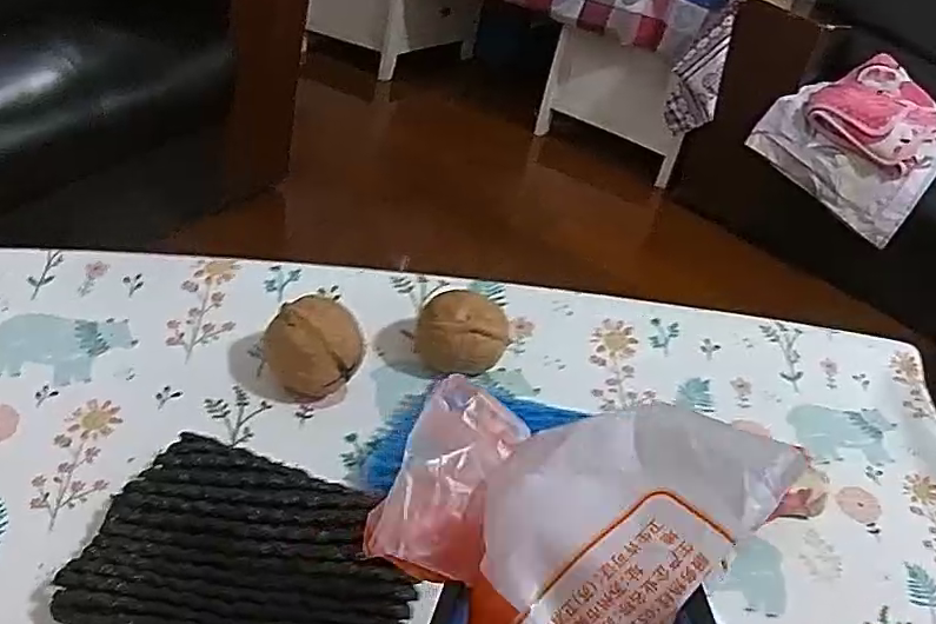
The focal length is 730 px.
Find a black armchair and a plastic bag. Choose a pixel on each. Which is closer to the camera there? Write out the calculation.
Black armchair: at (2, 52), depth ≈ 76.0 cm
Plastic bag: at (578, 536), depth ≈ 11.5 cm
Comparison: 11.5 < 76.0
Closer: plastic bag
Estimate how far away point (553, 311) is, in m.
0.33
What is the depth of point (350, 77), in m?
1.85
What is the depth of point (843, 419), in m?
0.34
